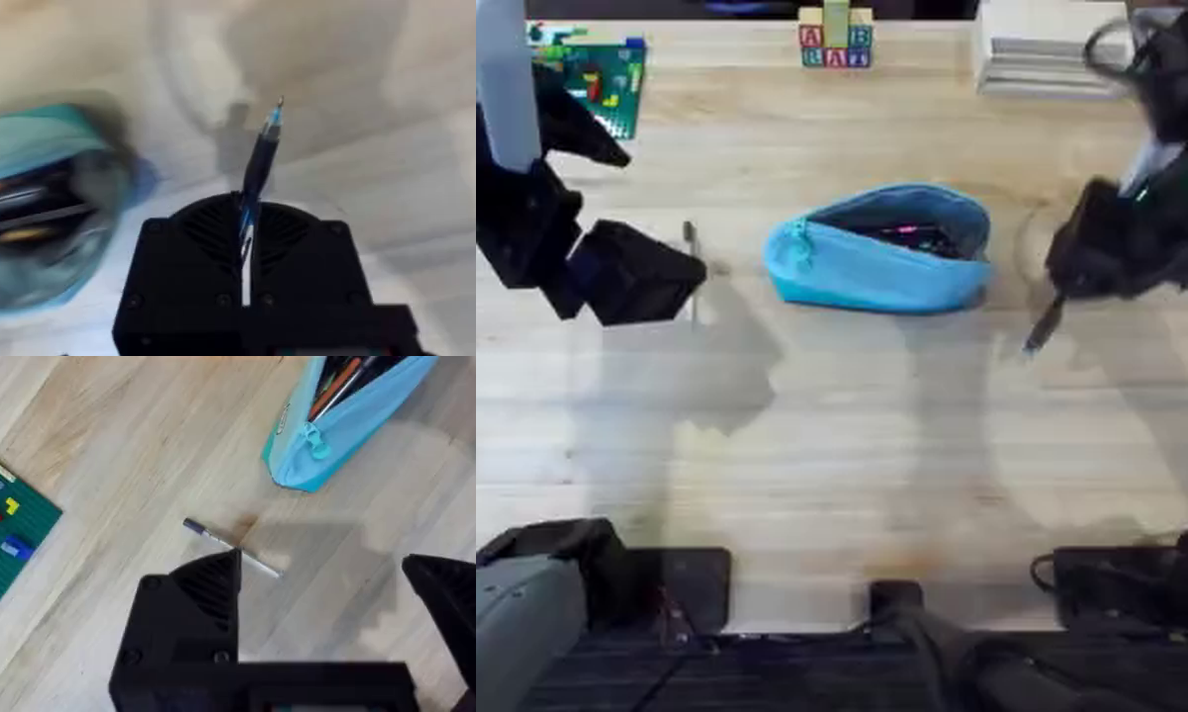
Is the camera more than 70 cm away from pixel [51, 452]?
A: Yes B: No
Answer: B
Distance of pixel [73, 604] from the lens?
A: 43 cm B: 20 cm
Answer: A
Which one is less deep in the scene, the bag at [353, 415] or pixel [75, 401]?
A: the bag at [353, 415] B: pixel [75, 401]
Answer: A
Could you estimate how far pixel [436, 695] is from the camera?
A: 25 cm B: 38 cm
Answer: B
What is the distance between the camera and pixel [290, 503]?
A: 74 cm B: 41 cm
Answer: B
